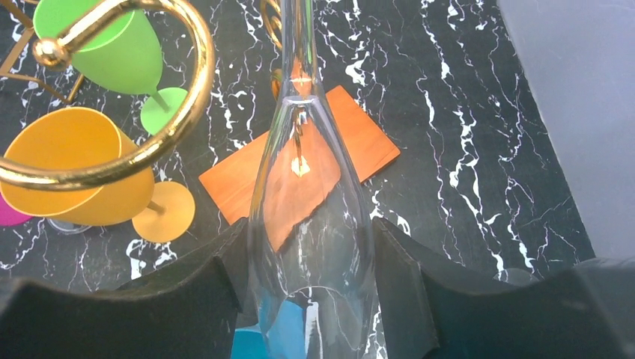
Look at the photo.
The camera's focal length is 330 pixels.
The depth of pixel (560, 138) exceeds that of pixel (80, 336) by 36 cm.
